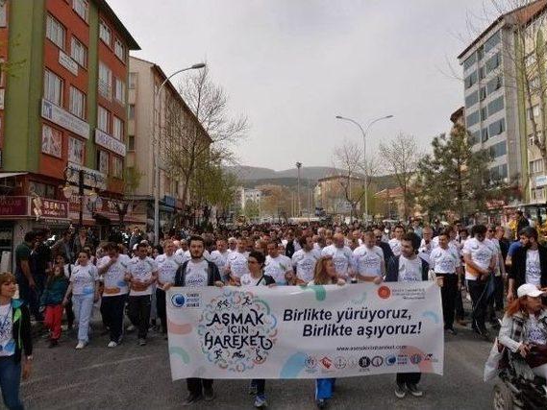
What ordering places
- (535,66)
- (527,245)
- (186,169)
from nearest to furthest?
1. (527,245)
2. (535,66)
3. (186,169)

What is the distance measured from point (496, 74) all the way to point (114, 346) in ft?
59.4

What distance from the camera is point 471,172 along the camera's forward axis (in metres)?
36.1

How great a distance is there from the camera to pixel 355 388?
605 centimetres

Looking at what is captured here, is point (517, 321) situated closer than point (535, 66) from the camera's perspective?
Yes

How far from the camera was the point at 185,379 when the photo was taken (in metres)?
6.48

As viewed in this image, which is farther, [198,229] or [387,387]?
[198,229]

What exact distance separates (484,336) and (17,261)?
8.93 m

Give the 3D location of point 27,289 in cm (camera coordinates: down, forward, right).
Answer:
(175, 1072, -508)

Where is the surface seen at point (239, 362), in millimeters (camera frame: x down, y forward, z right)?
(1735, 5718, -371)

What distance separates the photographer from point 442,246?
9.39 metres

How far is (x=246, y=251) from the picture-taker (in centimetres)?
1092

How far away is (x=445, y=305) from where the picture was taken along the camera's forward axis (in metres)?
8.92

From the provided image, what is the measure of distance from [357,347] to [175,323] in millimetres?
2050

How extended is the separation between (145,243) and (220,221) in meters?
47.3

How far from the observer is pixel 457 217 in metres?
36.2

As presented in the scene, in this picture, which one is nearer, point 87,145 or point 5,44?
point 5,44

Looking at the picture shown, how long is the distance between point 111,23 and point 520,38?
1166 inches

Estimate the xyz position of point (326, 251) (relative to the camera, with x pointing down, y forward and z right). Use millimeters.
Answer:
(898, 10110, 1028)

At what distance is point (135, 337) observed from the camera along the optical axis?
930 centimetres

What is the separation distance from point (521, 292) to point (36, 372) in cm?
626

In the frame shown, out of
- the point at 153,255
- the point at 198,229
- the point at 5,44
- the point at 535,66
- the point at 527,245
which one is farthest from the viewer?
the point at 198,229

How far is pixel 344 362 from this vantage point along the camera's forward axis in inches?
223
